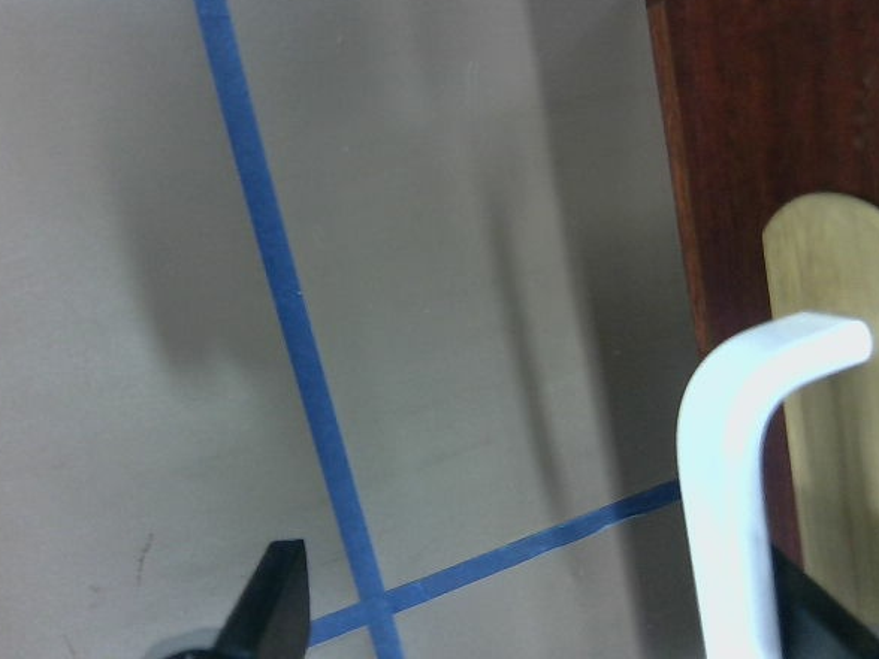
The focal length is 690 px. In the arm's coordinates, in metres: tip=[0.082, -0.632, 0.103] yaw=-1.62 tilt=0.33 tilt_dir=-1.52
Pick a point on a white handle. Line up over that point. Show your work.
White handle: at (743, 381)
Where the gripper would land: (404, 434)
Error right in the picture ≈ 0.031 m
Error up in the picture ≈ 0.045 m
Picture right, in the arm's axes = (cos(yaw), sin(yaw)) = (cos(-1.62), sin(-1.62)) = (-0.049, -0.999)
Picture up, in the arm's axes = (-sin(yaw), cos(yaw)) = (0.999, -0.049)
Move = error right · picture right + error up · picture up = 0.031 · (-0.049, -0.999) + 0.045 · (0.999, -0.049) = (0.043, -0.033) m
Goal = tip + move = (0.082, -0.632) + (0.043, -0.033) = (0.125, -0.665) m
Distance to move = √(0.043² + (-0.033)²) = 0.054 m
Already lined up (within 0.02 m)? 0.054 ≥ 0.02, so no
